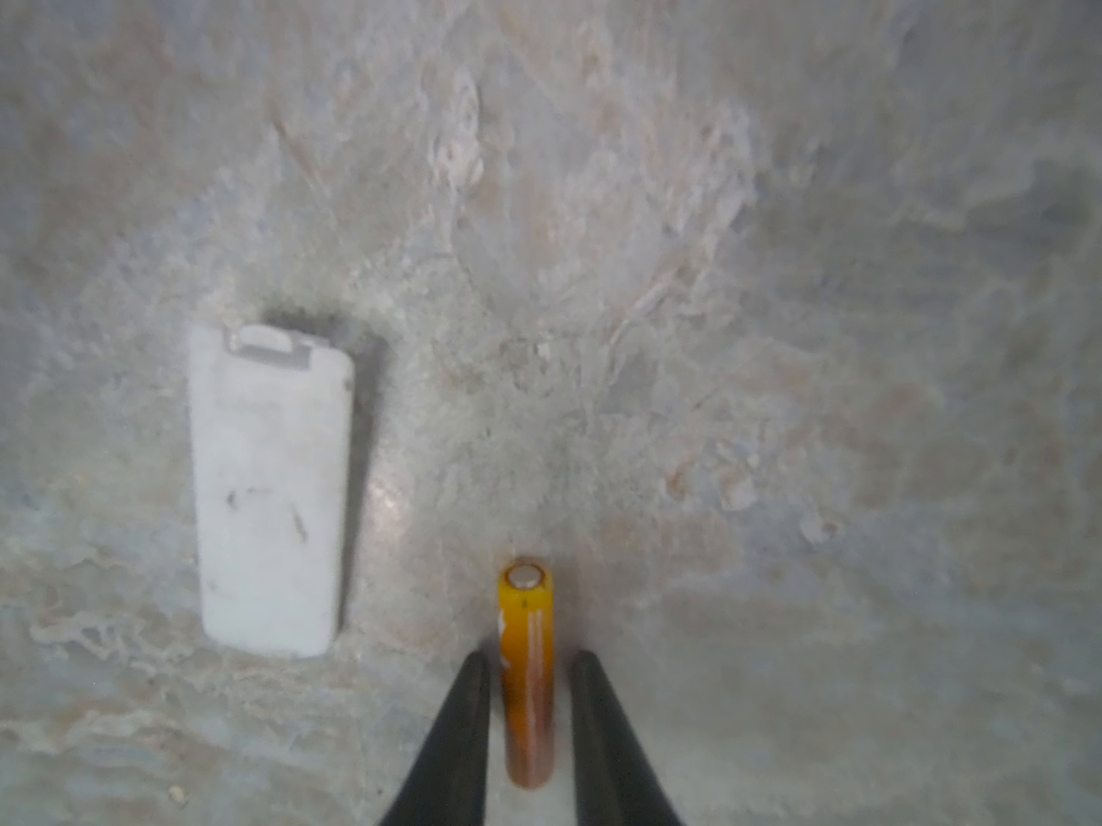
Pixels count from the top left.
I'd like the distance from the camera to the orange battery at (527, 580).
87 mm
Could you tell me how long the orange battery at (527, 580) is in the real world?
45 mm
